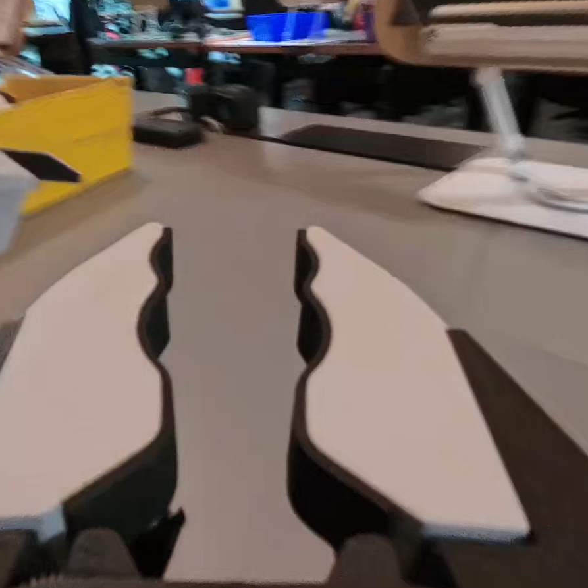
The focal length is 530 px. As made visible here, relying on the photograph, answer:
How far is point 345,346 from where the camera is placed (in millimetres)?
93

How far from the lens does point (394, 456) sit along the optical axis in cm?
7.5

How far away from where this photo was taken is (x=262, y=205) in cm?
49.3

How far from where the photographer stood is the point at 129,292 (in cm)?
9.9

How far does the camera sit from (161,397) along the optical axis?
7.9 cm

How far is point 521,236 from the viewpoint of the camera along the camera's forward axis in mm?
422

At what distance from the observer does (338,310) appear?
0.101 meters

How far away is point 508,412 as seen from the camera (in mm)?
84

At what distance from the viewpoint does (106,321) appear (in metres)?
0.092
